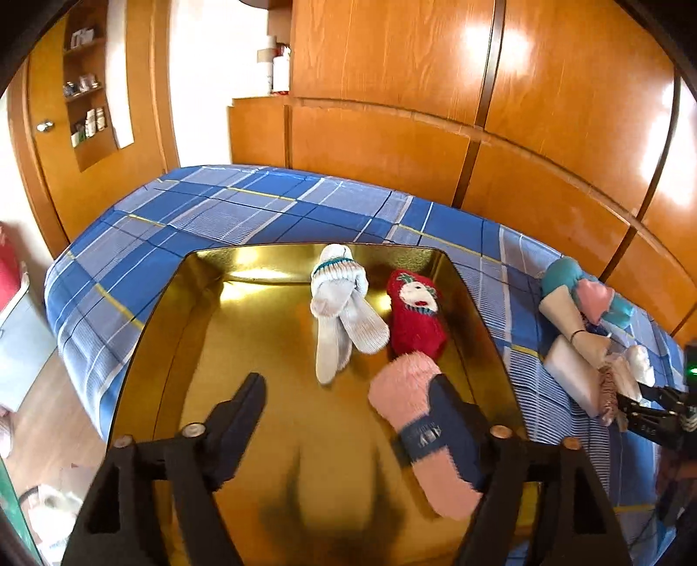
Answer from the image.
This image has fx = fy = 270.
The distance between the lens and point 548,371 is 22cm.
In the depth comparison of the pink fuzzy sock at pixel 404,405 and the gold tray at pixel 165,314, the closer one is the pink fuzzy sock.
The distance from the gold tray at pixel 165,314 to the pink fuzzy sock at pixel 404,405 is 21cm.
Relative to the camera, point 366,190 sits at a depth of 45cm.
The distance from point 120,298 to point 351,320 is 29cm.
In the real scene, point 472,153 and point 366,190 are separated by 21cm, point to point.
